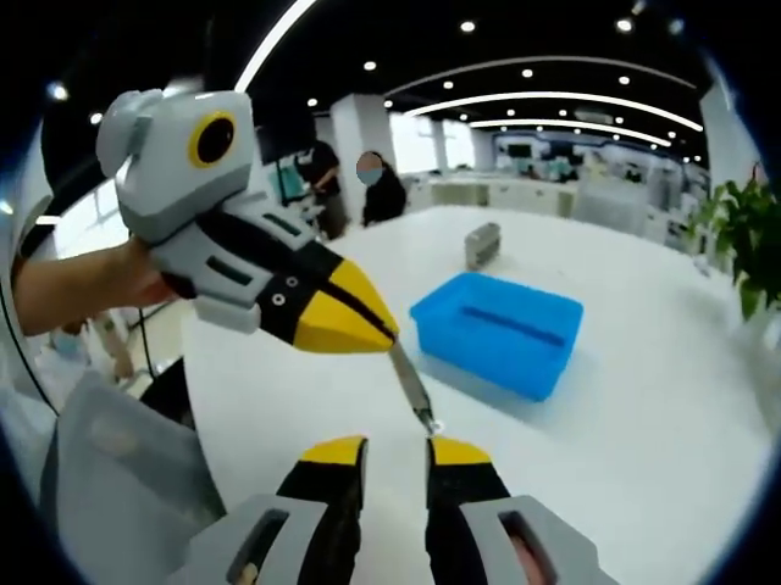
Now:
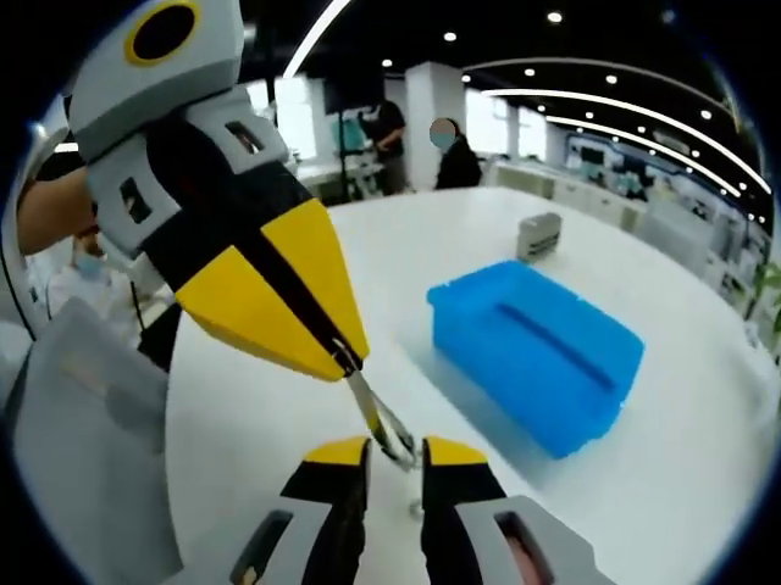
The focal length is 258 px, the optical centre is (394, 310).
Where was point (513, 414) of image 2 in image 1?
[496, 381]
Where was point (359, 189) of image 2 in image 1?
hidden
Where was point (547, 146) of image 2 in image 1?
[475, 152]
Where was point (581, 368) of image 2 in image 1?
[540, 338]
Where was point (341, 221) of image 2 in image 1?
hidden
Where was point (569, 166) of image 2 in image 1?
[499, 166]
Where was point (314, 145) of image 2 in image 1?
hidden
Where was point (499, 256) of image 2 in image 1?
[453, 271]
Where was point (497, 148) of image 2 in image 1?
[427, 165]
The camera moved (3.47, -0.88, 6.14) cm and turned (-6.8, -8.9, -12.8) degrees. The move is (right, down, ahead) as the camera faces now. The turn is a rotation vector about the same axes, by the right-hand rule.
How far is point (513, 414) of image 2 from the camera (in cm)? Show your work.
Same point in image 1: (496, 381)
Lens distortion: too large to triangulate
Depth ≈ 16.4 cm
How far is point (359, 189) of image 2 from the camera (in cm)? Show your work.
Same point in image 1: hidden, so can't triangulate
Depth ≈ 207.2 cm
